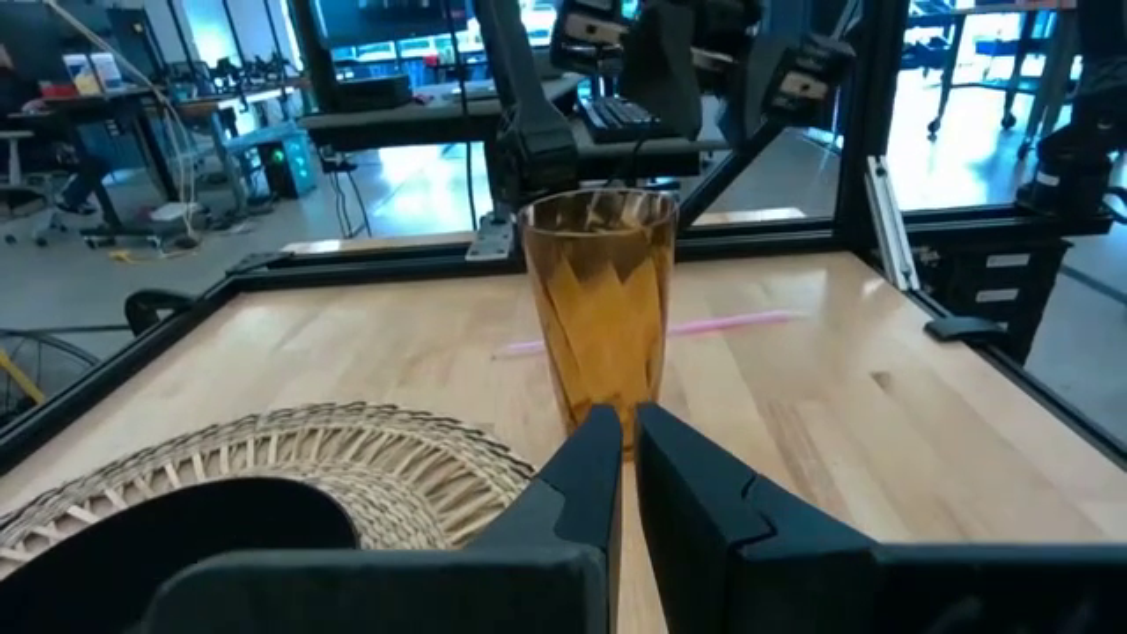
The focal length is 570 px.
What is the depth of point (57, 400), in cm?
45.6
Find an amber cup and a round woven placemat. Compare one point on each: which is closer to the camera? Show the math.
Amber cup: pixel (596, 273), depth ≈ 30.0 cm
Round woven placemat: pixel (412, 469), depth ≈ 36.7 cm
Comparison: 30.0 < 36.7
Closer: amber cup
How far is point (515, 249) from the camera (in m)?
0.679
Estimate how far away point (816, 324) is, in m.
0.501
